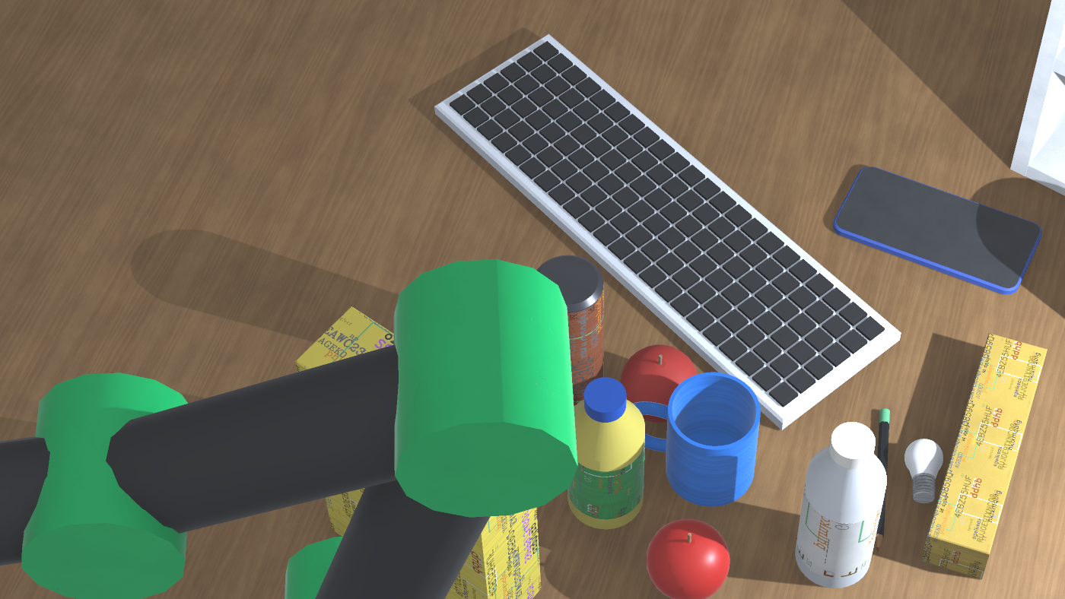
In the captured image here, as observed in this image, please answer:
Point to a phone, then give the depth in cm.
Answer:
(938, 229), 169.3 cm

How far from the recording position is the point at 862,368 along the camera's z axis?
5.319ft

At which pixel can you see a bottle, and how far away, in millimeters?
[608,457], 1466 millimeters

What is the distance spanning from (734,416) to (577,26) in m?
0.459

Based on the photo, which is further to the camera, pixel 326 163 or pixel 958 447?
pixel 326 163

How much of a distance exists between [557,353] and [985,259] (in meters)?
0.714

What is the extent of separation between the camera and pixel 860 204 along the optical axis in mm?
1712

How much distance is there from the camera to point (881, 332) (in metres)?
1.627

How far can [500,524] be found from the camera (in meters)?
1.381

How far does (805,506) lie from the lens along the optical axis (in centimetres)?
145.5

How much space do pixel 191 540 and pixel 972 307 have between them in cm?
64.6

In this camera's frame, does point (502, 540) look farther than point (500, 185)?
No

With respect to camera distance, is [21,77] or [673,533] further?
[21,77]

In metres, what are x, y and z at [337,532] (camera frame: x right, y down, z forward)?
(-0.147, 0.176, 1.549)

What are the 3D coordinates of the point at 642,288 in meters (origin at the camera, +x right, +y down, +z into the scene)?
(0.089, -0.009, 1.660)

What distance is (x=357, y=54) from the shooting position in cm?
184.1

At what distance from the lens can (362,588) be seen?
46.80 inches

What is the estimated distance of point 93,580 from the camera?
1187mm

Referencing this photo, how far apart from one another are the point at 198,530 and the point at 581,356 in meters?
0.319
